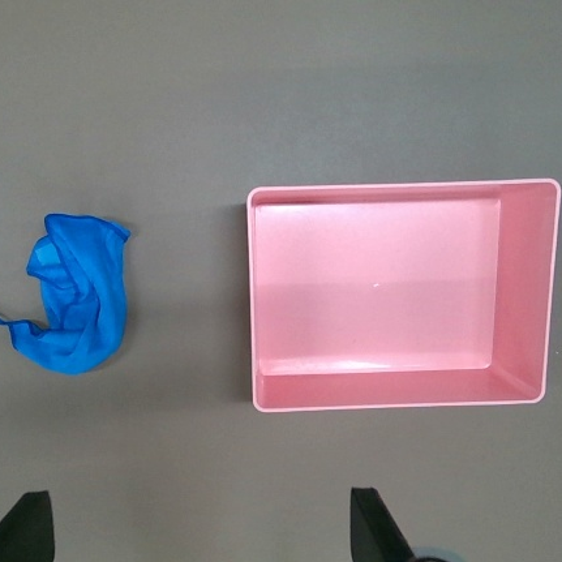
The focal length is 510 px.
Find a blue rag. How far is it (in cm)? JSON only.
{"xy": [76, 310], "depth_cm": 61.9}
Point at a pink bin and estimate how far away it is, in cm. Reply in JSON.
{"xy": [526, 297], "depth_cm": 56.9}
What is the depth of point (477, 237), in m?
0.618
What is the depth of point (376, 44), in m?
0.579
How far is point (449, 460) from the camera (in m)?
0.673
